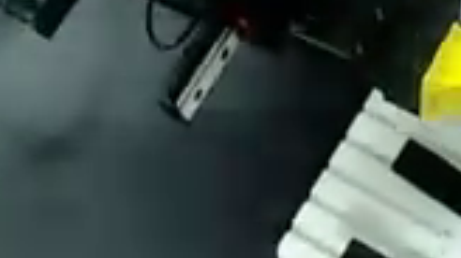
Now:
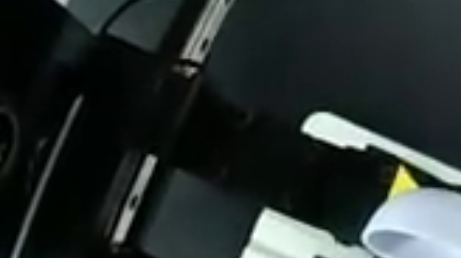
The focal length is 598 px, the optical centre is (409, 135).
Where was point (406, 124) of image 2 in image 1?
out of view
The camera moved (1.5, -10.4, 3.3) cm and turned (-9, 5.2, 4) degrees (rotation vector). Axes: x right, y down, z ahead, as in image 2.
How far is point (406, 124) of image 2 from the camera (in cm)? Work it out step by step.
Same point in image 1: out of view, so can't triangulate
Depth ~ 32.6 cm
